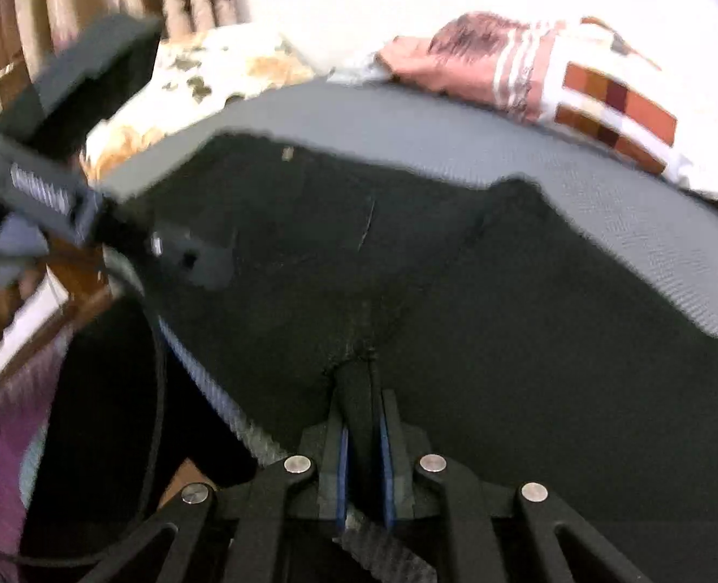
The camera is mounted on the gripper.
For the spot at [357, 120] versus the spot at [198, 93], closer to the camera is the spot at [357, 120].
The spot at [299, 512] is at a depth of 63 mm.
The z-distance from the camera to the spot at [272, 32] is 750 mm.
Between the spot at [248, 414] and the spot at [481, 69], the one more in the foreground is the spot at [248, 414].
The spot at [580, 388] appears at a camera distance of 122 mm.
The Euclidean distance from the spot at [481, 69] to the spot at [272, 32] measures 726 mm.
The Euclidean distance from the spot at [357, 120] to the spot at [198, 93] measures 441 mm.
